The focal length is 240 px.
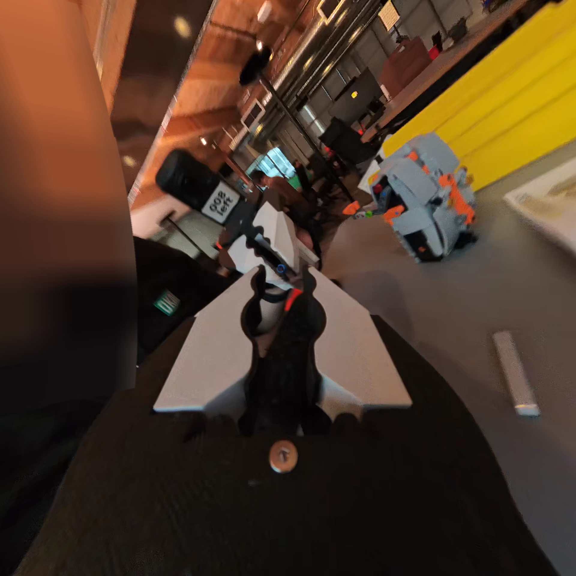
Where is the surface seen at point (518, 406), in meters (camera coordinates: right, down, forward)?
(0.123, 0.063, 0.129)

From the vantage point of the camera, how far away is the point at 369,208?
0.27m

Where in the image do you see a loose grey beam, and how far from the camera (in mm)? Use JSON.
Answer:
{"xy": [514, 374], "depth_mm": 140}

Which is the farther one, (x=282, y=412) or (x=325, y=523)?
(x=282, y=412)

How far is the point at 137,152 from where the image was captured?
11.470 feet

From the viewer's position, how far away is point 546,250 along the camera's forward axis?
0.19 metres

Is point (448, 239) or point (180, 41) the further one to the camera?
point (180, 41)

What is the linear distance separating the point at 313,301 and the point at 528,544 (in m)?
0.08

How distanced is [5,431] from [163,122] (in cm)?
406.6

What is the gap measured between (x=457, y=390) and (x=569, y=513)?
0.220ft

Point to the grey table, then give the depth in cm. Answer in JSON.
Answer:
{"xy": [421, 311], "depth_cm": 23.3}

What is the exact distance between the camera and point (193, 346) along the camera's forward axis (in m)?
0.08

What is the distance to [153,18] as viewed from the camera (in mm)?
2290

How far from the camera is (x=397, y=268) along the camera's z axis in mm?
315

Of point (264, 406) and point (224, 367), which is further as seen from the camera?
point (264, 406)

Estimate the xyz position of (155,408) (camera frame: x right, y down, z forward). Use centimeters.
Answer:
(-3.5, 3.1, 6.3)

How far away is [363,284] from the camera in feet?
1.14

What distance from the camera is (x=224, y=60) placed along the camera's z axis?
4671 mm

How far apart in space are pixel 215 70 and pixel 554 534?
610.8cm

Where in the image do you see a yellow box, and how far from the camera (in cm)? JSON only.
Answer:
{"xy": [498, 103], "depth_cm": 25.3}
